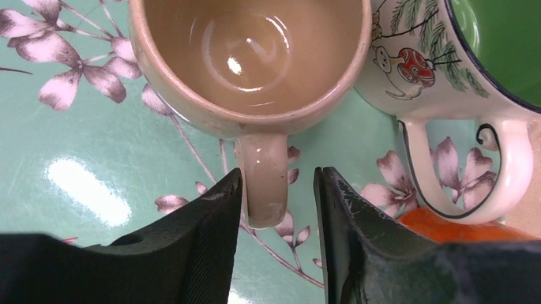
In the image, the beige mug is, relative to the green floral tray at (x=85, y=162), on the right.
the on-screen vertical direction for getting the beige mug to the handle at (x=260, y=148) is down
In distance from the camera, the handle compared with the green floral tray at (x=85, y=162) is closer.
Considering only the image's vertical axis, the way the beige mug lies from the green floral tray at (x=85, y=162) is up.
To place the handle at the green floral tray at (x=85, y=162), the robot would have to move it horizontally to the left in the image.
